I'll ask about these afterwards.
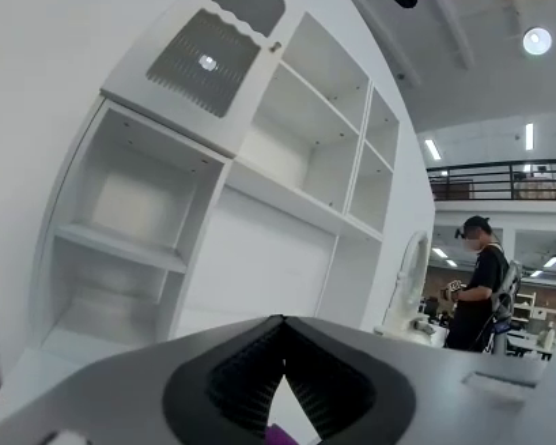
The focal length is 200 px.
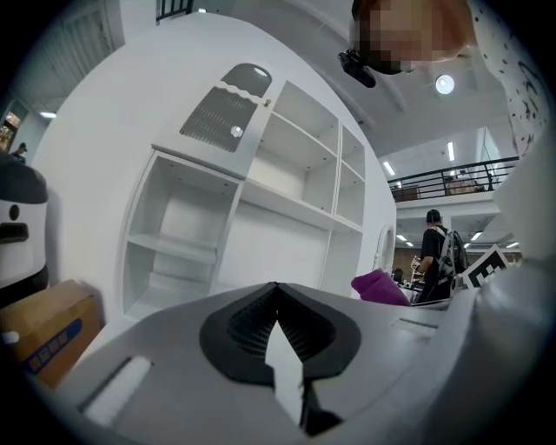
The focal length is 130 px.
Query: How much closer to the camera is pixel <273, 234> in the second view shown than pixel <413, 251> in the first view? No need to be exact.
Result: 87 cm
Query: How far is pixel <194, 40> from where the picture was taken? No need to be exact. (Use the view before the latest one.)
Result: approximately 34 cm
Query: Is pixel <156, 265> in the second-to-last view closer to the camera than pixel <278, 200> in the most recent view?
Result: yes
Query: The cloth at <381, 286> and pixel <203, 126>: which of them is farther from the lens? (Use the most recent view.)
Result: pixel <203, 126>
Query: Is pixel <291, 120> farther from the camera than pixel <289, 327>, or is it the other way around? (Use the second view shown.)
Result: pixel <291, 120>
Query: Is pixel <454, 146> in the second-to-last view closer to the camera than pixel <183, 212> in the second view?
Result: no
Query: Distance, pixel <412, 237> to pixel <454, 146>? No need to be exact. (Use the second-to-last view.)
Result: approximately 457 cm
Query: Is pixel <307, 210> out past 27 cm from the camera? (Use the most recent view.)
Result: yes
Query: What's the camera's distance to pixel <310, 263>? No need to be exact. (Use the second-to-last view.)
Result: approximately 91 cm
